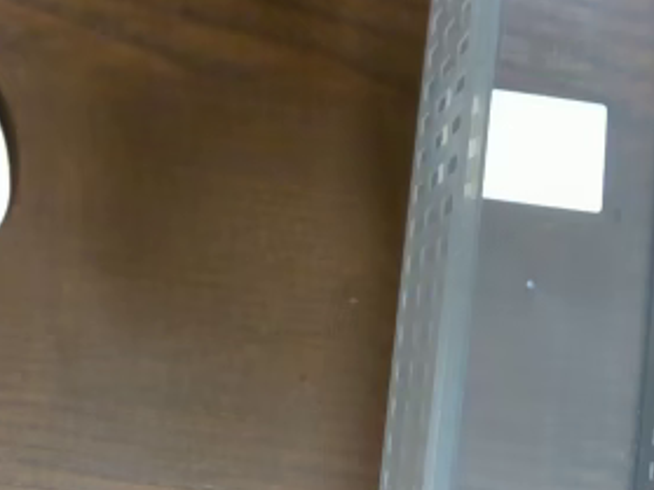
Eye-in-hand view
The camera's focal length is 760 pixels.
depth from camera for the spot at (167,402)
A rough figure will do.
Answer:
0.28 meters
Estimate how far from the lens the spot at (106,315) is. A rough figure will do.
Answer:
0.28 meters
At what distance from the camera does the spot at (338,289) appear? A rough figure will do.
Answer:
0.30 meters
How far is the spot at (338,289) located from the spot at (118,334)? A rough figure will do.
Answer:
0.09 meters
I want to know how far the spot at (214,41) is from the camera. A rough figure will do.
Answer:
0.30 meters
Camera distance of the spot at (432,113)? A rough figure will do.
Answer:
0.30 meters
